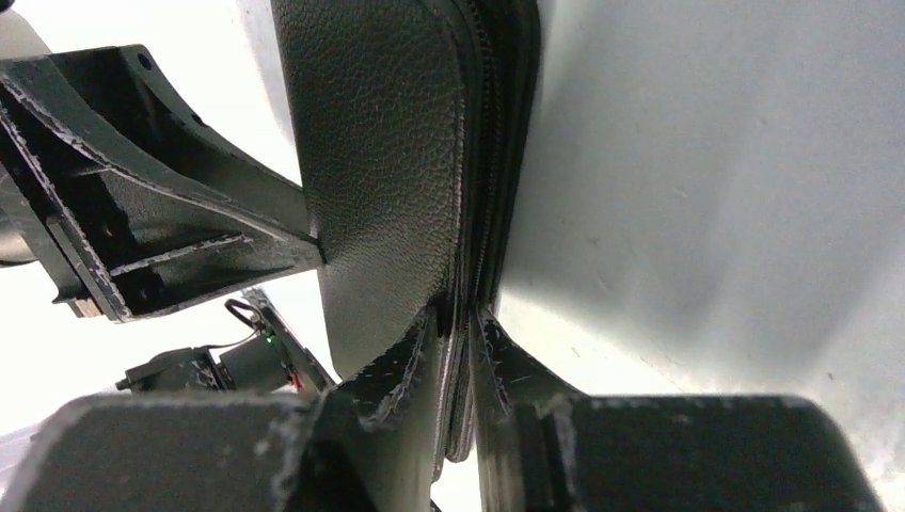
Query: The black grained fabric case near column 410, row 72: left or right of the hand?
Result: left
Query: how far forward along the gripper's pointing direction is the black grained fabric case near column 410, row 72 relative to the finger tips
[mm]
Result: 28 mm
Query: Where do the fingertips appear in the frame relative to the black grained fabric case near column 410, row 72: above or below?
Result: below
